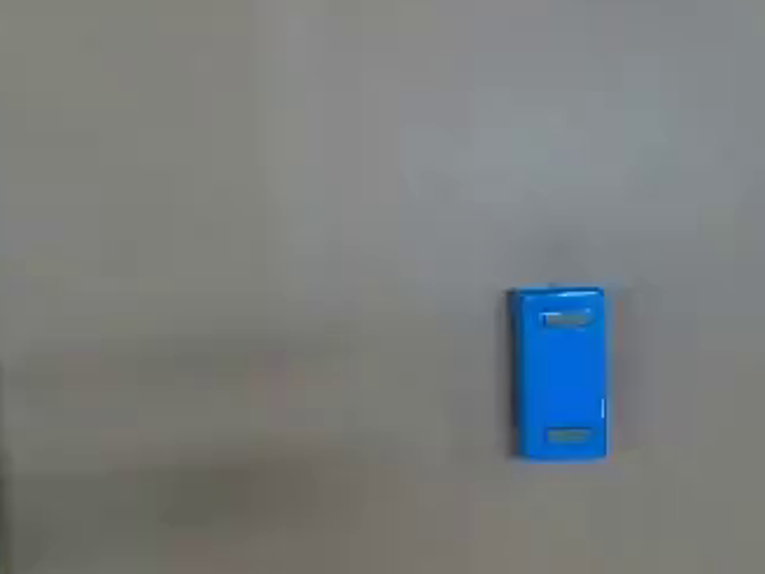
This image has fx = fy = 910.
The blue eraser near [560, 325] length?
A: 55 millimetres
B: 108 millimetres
B
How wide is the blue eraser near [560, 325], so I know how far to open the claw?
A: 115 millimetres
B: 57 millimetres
B
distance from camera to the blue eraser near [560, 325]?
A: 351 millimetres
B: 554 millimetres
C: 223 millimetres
B
